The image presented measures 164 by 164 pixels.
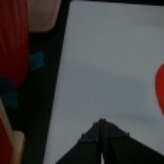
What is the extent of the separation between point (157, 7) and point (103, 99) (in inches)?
6.83

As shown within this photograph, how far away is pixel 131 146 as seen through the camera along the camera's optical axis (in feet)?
0.33

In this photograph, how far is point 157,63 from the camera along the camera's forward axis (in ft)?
0.99

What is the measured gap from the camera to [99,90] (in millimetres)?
282

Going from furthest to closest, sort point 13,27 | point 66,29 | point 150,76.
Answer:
point 66,29
point 150,76
point 13,27

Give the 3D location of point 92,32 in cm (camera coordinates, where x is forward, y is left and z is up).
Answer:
(34.1, -1.6, 5.7)

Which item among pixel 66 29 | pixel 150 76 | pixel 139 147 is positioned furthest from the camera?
pixel 66 29

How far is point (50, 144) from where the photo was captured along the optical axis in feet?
0.81

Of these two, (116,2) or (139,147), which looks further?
(116,2)

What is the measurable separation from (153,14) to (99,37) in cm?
9.8

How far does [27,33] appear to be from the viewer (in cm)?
27.0

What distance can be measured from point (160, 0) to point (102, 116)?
210mm

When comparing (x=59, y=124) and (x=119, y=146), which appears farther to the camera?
(x=59, y=124)

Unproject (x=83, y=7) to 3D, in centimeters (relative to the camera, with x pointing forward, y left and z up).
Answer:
(37.3, -0.3, 9.2)

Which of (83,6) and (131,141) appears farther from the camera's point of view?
(83,6)

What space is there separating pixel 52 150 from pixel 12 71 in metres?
0.09

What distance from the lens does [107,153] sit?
11.7 centimetres

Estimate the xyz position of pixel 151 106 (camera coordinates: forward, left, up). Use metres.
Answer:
(0.266, -0.085, -0.022)

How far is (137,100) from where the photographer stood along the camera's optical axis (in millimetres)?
271

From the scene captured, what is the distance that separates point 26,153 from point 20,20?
10.7 cm

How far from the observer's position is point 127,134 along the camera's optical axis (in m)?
0.11

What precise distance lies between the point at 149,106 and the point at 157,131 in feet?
0.09

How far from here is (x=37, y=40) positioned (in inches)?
13.34
